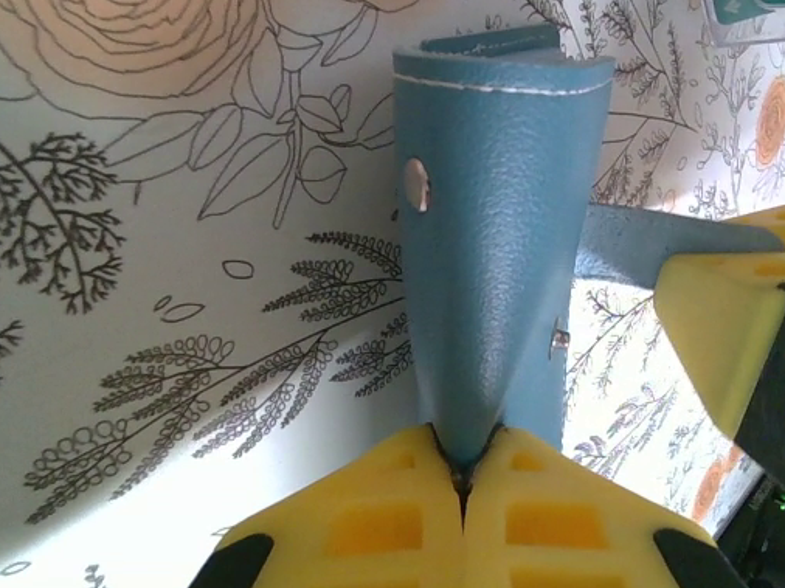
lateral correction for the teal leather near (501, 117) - 4 millimeters to the right.
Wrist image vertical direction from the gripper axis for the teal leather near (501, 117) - Up.
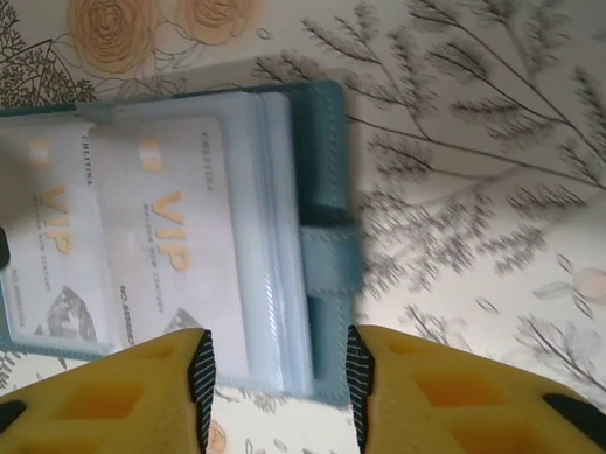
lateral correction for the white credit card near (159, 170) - 39 millimeters to the left.
